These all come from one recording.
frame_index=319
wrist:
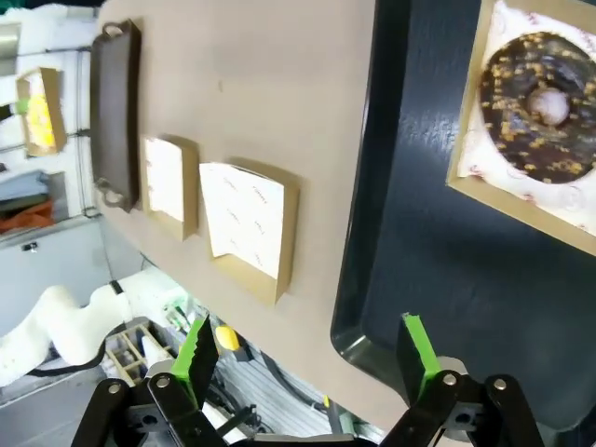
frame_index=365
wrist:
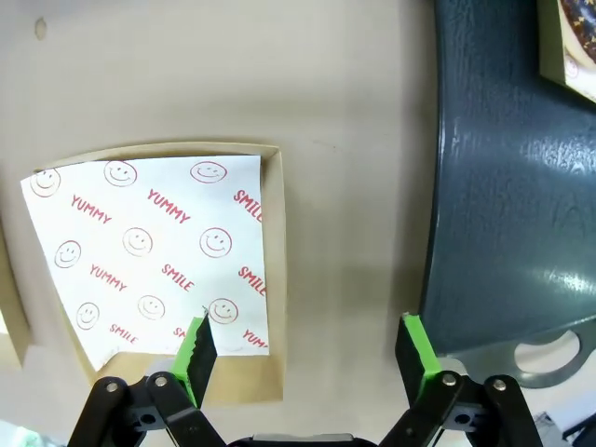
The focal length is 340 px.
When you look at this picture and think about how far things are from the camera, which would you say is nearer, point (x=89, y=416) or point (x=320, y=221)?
point (x=89, y=416)
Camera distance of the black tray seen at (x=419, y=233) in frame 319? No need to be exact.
0.27 m
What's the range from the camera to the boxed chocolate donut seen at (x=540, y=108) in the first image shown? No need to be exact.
0.15 m
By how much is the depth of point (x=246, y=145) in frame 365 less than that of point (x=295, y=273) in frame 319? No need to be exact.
0.21 m
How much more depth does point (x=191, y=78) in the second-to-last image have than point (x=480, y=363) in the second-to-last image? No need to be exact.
0.16 m
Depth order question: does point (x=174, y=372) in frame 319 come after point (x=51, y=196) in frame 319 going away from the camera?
no
